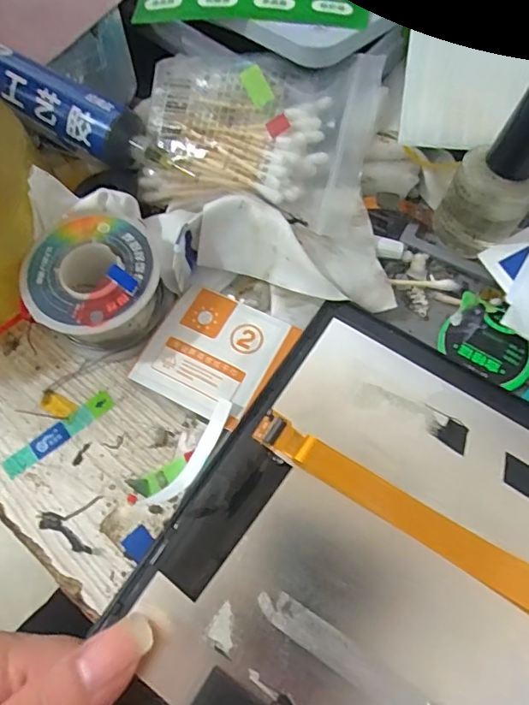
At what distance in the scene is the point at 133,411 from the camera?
207 millimetres

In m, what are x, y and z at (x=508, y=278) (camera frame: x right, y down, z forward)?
(0.099, -0.030, 0.204)

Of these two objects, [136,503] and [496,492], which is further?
[136,503]

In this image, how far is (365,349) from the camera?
19.5cm

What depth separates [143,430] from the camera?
203 mm

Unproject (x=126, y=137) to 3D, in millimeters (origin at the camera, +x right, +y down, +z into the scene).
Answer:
(-59, -92, 214)

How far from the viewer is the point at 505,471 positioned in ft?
0.57

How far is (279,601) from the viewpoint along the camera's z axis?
0.16m

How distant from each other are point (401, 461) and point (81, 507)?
0.12 m

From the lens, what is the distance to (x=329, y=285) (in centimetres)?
20.0

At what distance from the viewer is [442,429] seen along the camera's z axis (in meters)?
0.18

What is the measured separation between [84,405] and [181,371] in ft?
0.14

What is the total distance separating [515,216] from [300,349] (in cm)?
10.2

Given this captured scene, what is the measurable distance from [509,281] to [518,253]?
0.01 m

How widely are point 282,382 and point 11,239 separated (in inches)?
4.68

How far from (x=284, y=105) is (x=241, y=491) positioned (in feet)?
0.51

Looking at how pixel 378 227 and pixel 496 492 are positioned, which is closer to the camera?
pixel 496 492

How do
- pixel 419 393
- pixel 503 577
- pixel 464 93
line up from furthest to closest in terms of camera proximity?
pixel 464 93, pixel 419 393, pixel 503 577

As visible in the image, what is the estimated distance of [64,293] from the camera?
19.3 cm

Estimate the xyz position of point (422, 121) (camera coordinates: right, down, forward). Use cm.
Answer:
(6.6, -9.6, 21.0)

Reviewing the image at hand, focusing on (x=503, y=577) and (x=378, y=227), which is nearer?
(x=503, y=577)

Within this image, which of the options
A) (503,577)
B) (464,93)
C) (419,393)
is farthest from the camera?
(464,93)

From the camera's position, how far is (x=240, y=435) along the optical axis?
184mm
